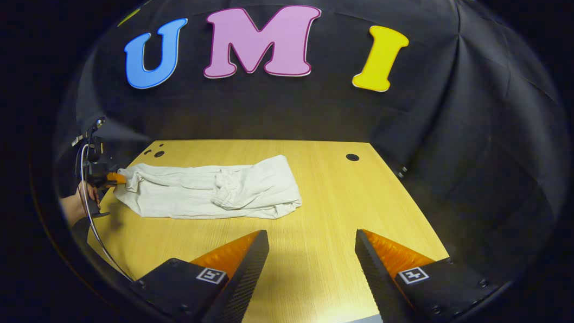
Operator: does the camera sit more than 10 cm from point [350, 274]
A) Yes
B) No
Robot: A)
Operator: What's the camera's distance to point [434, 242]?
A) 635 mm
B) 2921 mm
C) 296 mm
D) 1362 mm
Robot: C)
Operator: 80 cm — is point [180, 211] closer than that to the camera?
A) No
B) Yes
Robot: B)
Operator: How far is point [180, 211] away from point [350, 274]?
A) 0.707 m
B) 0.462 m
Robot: B)
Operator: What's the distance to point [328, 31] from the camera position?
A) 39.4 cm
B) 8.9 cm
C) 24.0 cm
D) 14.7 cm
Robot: A)
